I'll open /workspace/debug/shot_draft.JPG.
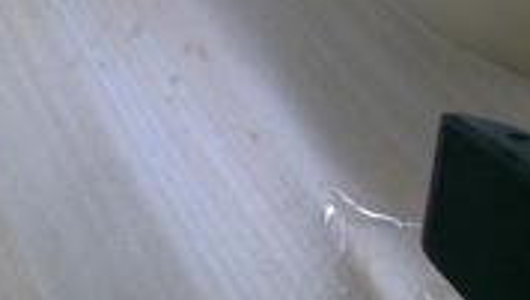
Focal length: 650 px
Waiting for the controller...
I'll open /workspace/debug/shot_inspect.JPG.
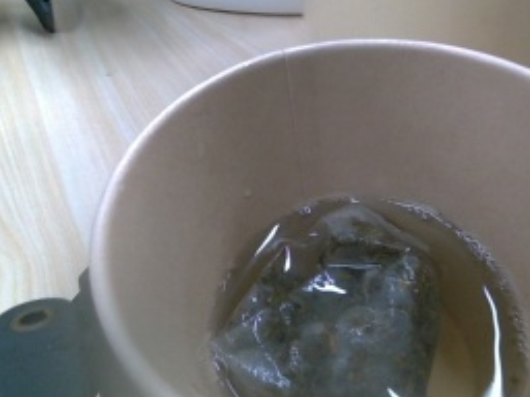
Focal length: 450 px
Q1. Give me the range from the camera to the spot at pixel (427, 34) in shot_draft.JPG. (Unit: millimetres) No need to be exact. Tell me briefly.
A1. The camera is 161 mm from the spot at pixel (427, 34) in shot_draft.JPG.

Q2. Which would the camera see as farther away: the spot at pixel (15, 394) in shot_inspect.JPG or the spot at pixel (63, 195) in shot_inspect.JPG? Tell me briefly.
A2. the spot at pixel (63, 195) in shot_inspect.JPG

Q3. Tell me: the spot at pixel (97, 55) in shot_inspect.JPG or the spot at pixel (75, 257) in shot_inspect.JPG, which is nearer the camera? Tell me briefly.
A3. Closer: the spot at pixel (75, 257) in shot_inspect.JPG

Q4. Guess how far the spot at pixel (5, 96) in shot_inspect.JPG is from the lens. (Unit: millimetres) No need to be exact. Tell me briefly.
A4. The depth is 271 mm.

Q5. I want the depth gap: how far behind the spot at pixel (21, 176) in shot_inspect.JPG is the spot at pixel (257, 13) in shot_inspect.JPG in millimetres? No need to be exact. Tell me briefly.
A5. 85 mm, approximately.

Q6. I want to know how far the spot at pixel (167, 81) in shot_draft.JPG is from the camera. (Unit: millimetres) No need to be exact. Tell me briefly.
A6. I'd say 147 mm.

